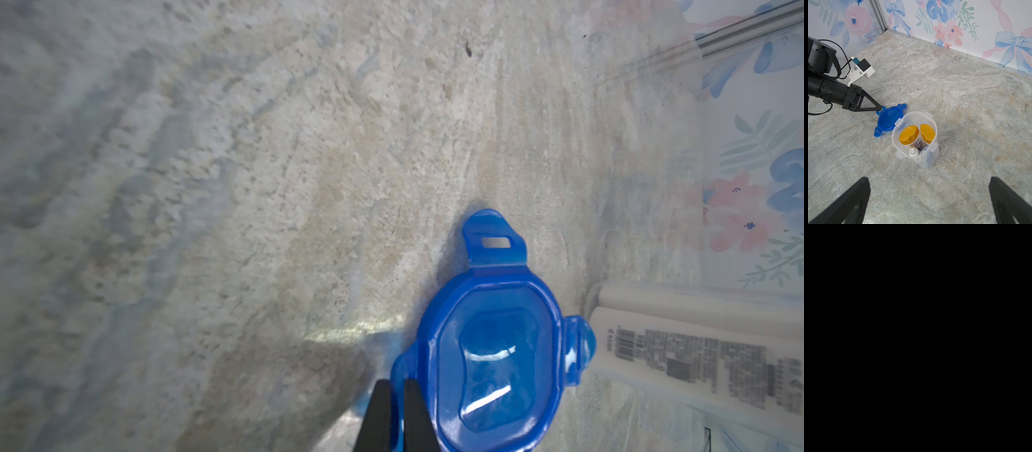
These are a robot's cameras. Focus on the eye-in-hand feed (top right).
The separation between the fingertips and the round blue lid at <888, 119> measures 13.5 inches.
